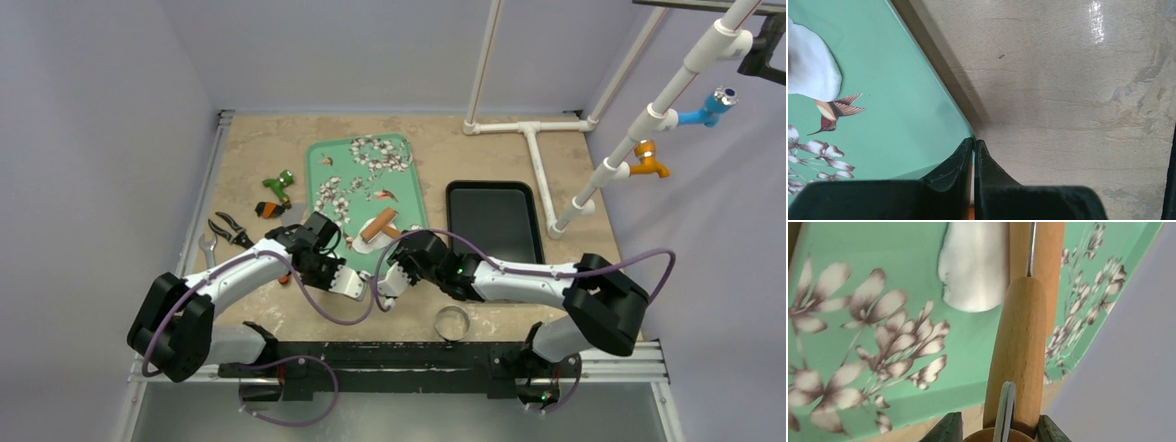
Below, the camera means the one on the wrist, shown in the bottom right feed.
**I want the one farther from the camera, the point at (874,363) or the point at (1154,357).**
The point at (1154,357)

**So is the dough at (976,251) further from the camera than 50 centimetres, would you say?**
No

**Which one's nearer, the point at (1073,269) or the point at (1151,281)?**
The point at (1073,269)

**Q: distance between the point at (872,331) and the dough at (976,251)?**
7.5 centimetres

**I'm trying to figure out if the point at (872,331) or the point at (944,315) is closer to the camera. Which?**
The point at (872,331)

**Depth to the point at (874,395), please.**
21.4 centimetres

